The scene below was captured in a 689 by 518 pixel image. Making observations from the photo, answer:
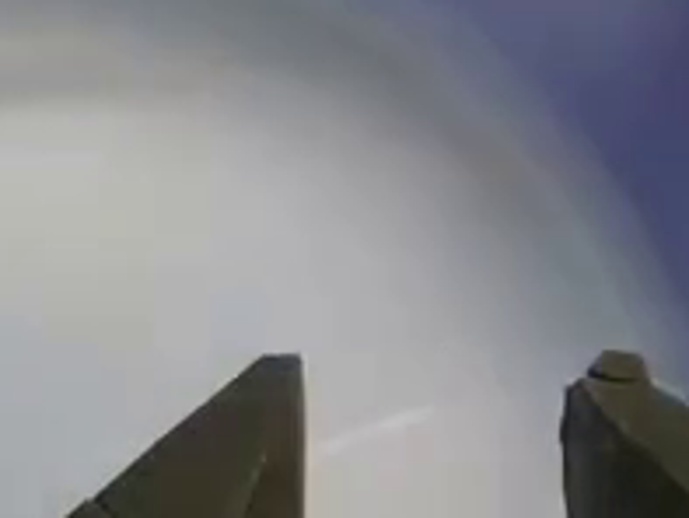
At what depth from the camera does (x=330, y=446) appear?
26.1cm

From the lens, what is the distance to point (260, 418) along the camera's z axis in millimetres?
90

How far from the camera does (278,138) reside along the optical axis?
0.992 feet

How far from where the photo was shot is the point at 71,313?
0.848 ft

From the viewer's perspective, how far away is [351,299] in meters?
0.28

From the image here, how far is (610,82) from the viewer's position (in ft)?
1.16

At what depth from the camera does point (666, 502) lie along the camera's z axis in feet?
0.26

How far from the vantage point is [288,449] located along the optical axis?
91 millimetres

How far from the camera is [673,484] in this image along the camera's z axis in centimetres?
7.9
